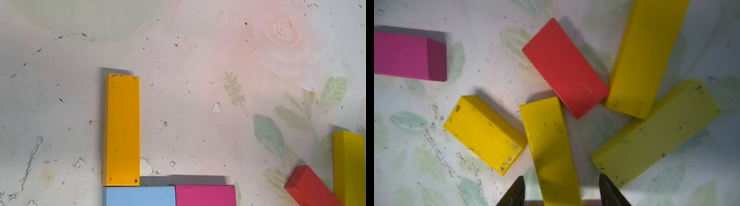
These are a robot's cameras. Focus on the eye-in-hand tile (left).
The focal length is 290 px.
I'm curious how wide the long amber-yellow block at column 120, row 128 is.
Just about 2.9cm.
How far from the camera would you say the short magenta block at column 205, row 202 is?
25.5cm or so.
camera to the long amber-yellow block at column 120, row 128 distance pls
It's 24.5cm away.
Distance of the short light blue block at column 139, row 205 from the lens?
Looks like 23.7cm.
